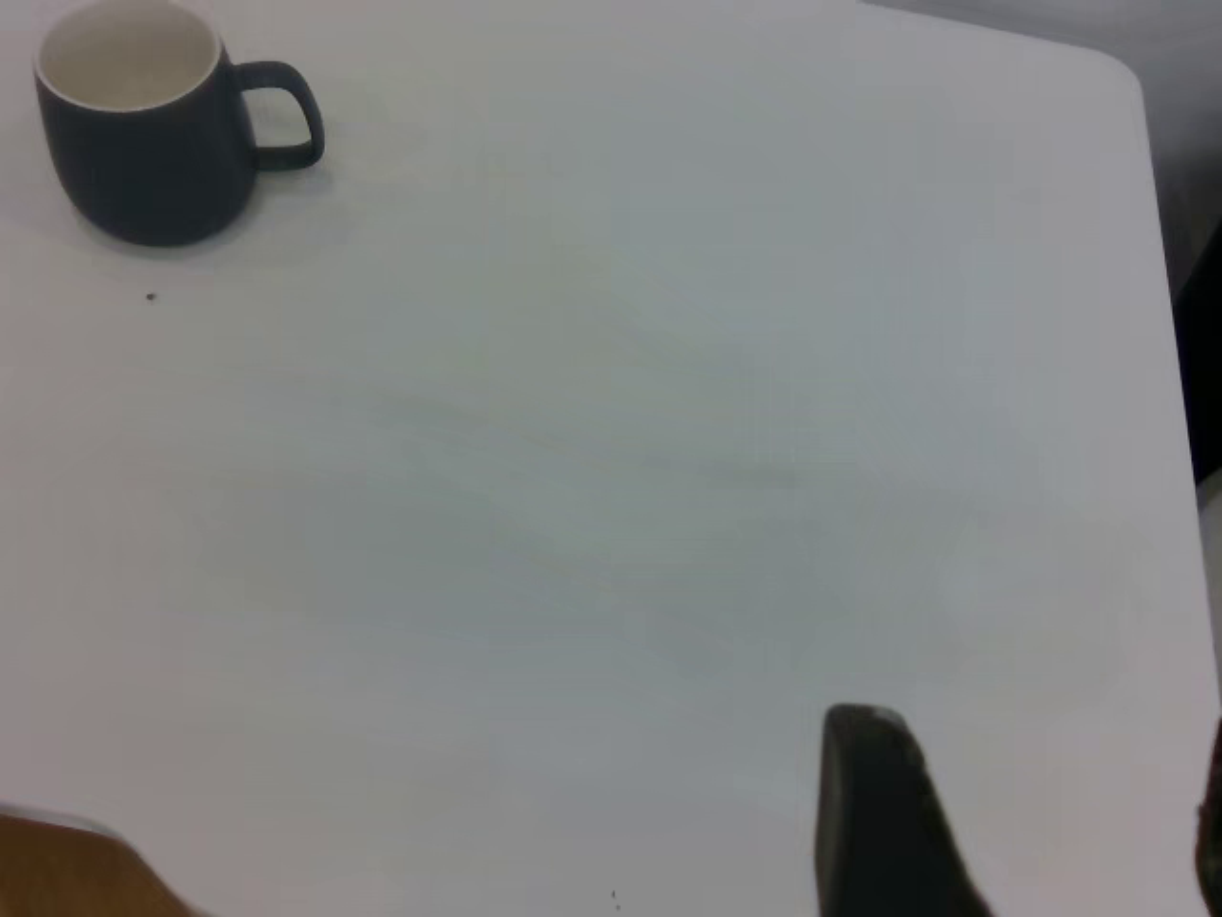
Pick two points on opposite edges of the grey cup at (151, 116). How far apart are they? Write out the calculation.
Real span ≈ 10.0 cm
Opposite edges: (61, 183), (230, 60)
Span in pixels = √((230 − 61)² + (183 − 60)²) = 209 px
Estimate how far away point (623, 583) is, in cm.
49.9
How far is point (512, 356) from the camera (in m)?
0.553
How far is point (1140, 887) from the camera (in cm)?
45.6
